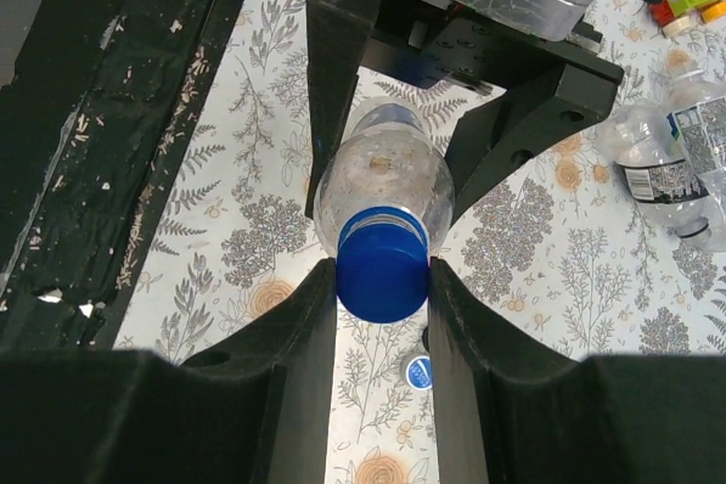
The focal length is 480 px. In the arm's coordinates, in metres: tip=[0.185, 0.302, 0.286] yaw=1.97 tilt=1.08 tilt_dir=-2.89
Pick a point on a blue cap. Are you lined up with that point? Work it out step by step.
Blue cap: at (382, 269)
Where the gripper would land if lowered straight down: (385, 269)
Gap right in the image ≈ -0.002 m
Gap up in the image ≈ 0.000 m
Image right, in the arm's axes = (cos(yaw), sin(yaw)) = (cos(1.97), sin(1.97)) = (-0.389, 0.921)
Image up, in the arm's axes = (-sin(yaw), cos(yaw)) = (-0.921, -0.389)
Move = gap right × image right + gap up × image up = -0.002 × (-0.389, 0.921) + 0.000 × (-0.921, -0.389) = (0.001, -0.002) m
Goal = tip + move = (0.185, 0.302) + (0.001, -0.002) = (0.186, 0.300) m
Length of the move = √(0.001² + (-0.002)²) = 0.002 m
Lined up (within 0.02 m)? 0.002 < 0.02, so yes
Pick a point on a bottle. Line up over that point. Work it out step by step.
Bottle: at (384, 193)
Where the gripper would land if lowered straight down: (385, 269)
Gap right in the image ≈ 0.005 m
Gap up in the image ≈ 0.028 m
Image right, in the arm's axes = (cos(yaw), sin(yaw)) = (cos(1.97), sin(1.97)) = (-0.389, 0.921)
Image up, in the arm's axes = (-sin(yaw), cos(yaw)) = (-0.921, -0.389)
Move = gap right × image right + gap up × image up = 0.005 × (-0.389, 0.921) + 0.028 × (-0.921, -0.389) = (-0.028, -0.006) m
Goal = tip + move = (0.185, 0.302) + (-0.028, -0.006) = (0.157, 0.296) m
Length of the move = √((-0.028)² + (-0.006)²) = 0.029 m
Lined up before the move (within 0.02 m)? 0.029 ≥ 0.02, so no
